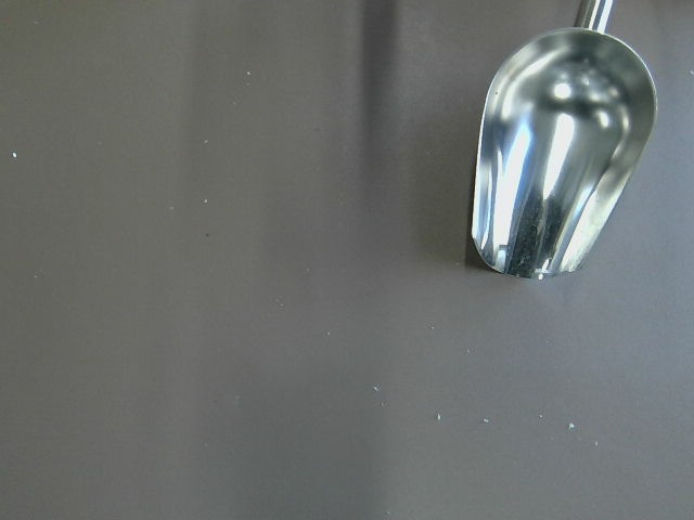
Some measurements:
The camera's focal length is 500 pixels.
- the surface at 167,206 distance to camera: 346 millimetres
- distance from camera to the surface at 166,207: 346 millimetres
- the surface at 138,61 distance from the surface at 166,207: 112 millimetres
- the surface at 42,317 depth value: 342 millimetres
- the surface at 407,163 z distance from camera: 339 millimetres
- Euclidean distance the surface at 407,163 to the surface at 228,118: 129 millimetres
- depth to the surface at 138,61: 362 millimetres
